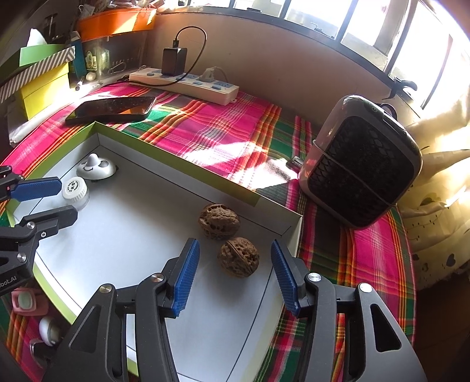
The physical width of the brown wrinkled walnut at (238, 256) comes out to 2.8 cm.
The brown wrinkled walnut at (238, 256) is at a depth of 11.4 cm.
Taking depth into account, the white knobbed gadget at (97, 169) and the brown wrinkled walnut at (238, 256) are 14.4 cm apart.
